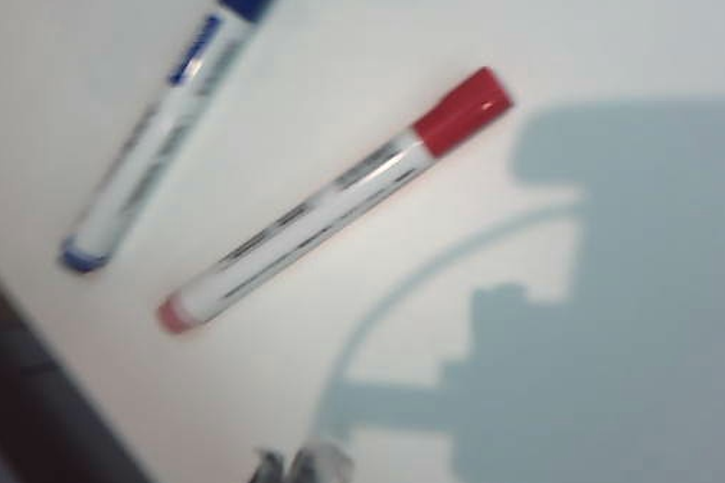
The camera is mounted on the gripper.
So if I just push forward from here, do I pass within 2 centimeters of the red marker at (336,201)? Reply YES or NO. NO.
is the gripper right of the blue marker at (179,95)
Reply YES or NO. YES.
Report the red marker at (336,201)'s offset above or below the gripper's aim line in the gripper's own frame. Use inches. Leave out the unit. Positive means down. 1.6
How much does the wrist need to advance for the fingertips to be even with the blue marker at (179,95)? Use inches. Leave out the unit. 6.5
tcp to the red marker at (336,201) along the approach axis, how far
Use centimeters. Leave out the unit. 14.0
